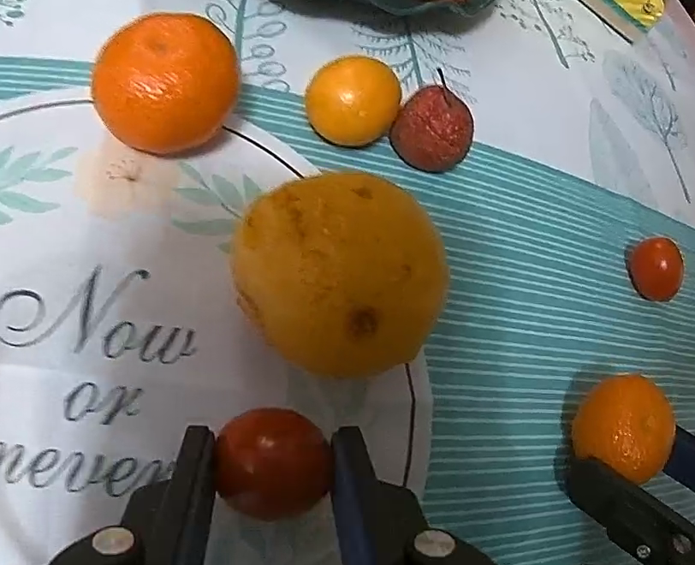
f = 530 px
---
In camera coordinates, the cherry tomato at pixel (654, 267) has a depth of 21.5 cm.
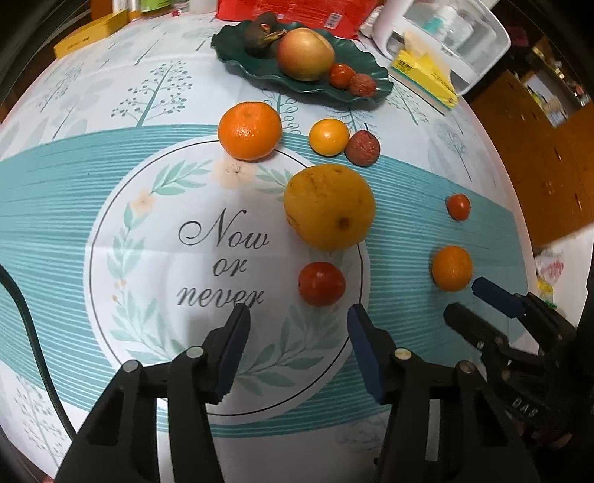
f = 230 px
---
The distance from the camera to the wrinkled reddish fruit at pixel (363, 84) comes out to 18.8 cm.
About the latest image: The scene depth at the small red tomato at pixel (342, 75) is 19.4 cm.
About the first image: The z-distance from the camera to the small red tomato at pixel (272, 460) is 10.5 cm.
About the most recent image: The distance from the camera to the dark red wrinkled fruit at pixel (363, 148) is 16.9 cm.
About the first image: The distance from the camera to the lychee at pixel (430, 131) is 18.0 cm.
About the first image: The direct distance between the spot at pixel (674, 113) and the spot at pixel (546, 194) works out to 22.3 cm.
